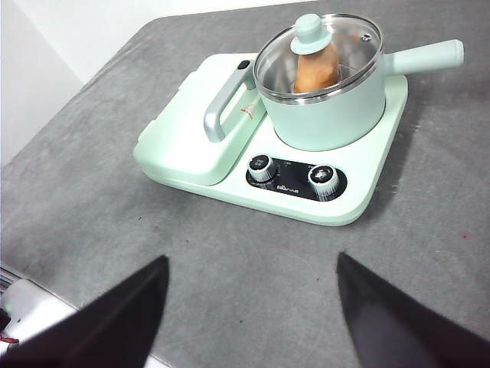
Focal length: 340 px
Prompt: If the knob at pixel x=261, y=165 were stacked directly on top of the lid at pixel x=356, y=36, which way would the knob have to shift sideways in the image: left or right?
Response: Right.

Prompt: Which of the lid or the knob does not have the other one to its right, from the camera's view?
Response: The lid.

